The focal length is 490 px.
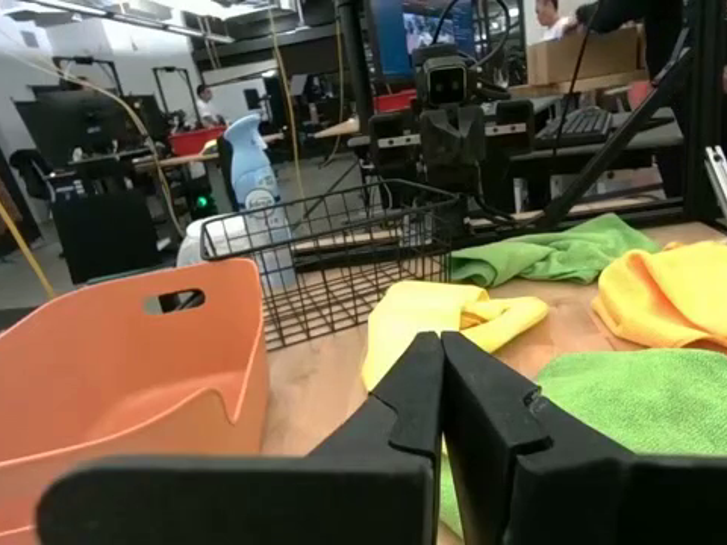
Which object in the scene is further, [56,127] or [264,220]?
[56,127]

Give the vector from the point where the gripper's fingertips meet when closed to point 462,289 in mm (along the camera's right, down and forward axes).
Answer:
(91, -1, 422)

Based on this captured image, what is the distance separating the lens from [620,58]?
232.7 cm

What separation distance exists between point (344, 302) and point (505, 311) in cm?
23.4

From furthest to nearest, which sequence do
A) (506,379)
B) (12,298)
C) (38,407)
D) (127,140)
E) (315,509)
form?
(127,140) > (12,298) > (38,407) > (506,379) > (315,509)

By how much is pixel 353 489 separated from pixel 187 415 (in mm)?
241

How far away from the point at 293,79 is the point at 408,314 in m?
5.38

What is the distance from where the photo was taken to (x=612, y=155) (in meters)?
0.69

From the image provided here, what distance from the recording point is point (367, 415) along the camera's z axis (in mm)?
69

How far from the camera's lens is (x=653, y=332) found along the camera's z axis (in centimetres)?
40.6

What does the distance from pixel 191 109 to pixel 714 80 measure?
5.54 meters

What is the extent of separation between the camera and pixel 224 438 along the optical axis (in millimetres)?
279

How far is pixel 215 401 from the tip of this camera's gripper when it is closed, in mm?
194

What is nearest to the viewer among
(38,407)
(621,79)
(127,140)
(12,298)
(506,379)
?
(506,379)

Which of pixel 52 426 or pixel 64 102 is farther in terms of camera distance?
pixel 64 102

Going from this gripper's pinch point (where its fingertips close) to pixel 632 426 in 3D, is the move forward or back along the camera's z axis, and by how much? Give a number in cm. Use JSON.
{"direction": "forward", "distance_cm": 17.5}

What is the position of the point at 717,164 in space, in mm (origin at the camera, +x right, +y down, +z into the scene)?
(492, -151, 648)

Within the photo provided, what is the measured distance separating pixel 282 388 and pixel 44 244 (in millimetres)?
5960

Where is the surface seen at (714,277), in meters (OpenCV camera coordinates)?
(0.349, 0.005, 0.463)

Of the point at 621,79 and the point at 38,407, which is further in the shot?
the point at 621,79

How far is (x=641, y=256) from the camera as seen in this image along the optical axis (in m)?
0.47

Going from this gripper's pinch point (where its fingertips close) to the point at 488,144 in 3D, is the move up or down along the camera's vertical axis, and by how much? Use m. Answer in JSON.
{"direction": "up", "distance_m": 0.175}

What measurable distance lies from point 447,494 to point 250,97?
220.66 inches

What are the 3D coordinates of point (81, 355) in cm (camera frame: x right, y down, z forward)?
(-25.2, 7.4, 45.3)

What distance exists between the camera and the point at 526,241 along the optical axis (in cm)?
66.4

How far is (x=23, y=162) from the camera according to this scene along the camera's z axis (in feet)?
16.23

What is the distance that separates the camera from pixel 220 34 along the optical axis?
537.0 centimetres
